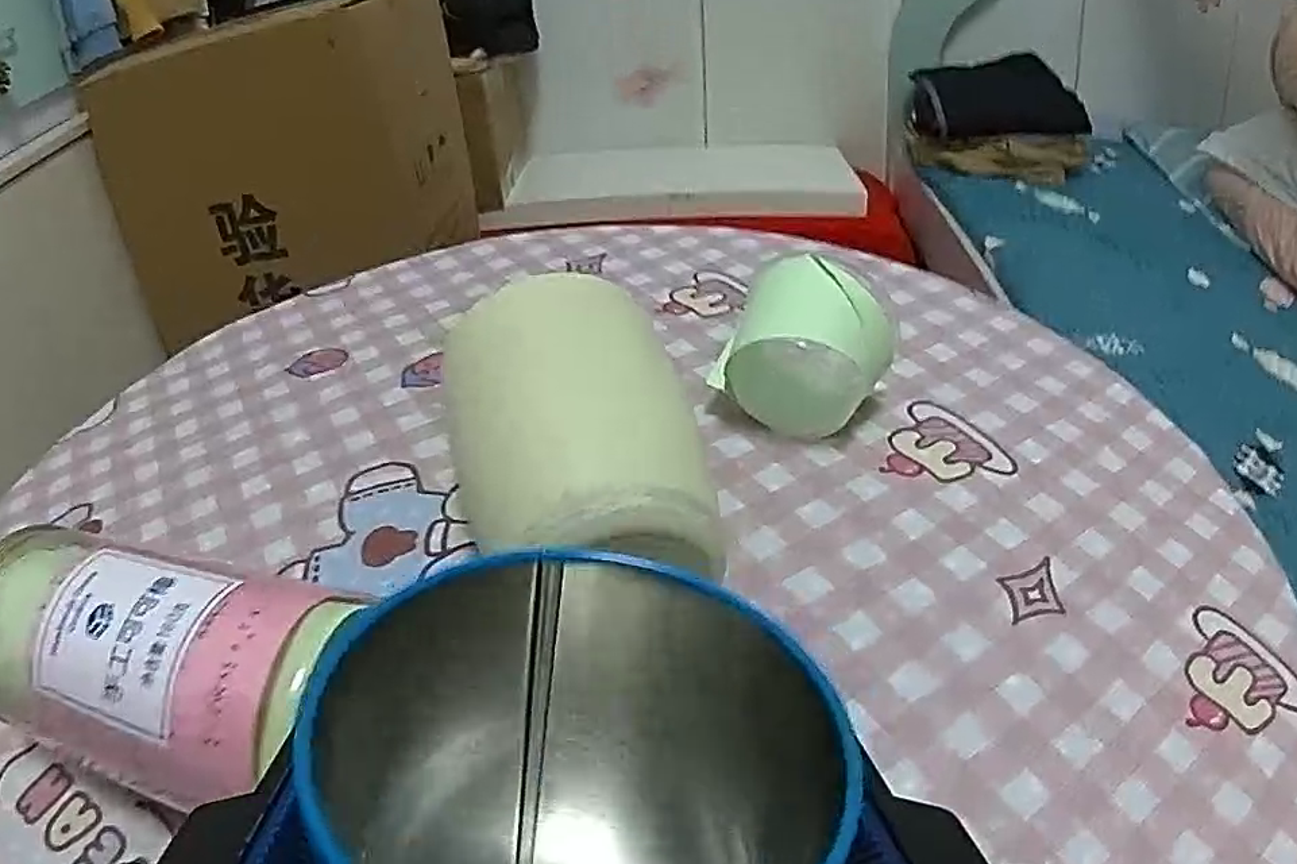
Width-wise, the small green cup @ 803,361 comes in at 5.7cm.
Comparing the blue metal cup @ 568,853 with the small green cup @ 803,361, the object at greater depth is the small green cup.
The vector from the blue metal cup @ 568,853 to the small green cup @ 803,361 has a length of 19.9cm.
